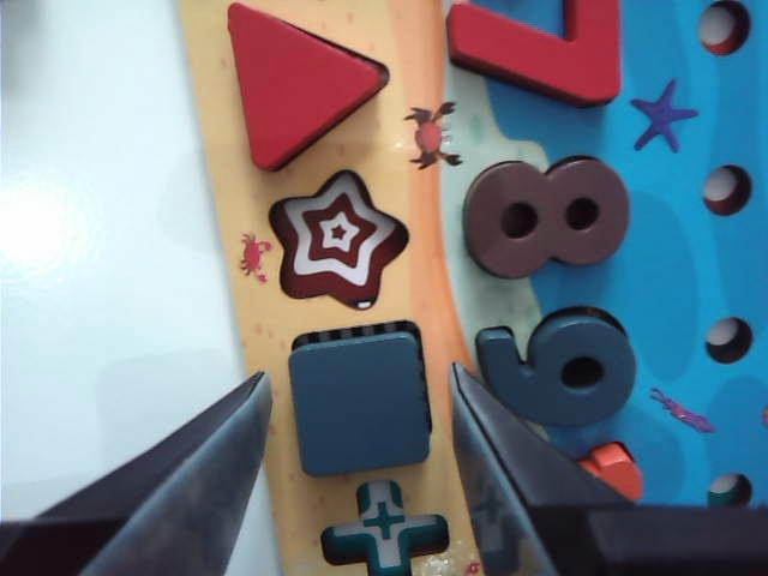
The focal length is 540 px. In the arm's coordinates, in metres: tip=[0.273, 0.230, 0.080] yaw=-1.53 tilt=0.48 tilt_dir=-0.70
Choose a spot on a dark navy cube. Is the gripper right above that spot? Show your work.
Dark navy cube: pixel (361, 402)
Going straight down, the gripper lands at: (358, 383)
Error right in the image ≈ 0.002 m
Error up in the image ≈ -0.005 m
Image right, in the arm's axes = (cos(yaw), sin(yaw)) = (cos(-1.53), sin(-1.53)) = (0.041, -0.999)
Image up, in the arm's axes = (-sin(yaw), cos(yaw)) = (0.999, 0.041)
Move = error right × image right + error up × image up = 0.002 × (0.041, -0.999) + (-0.005) × (0.999, 0.041) = (-0.005, -0.002) m
Goal = tip + move = (0.273, 0.230) + (-0.005, -0.002) = (0.268, 0.228) m
Length of the move = √((-0.005)² + (-0.002)²) = 0.005 m
Lined up (within 0.02 m)? 0.005 < 0.02, so yes
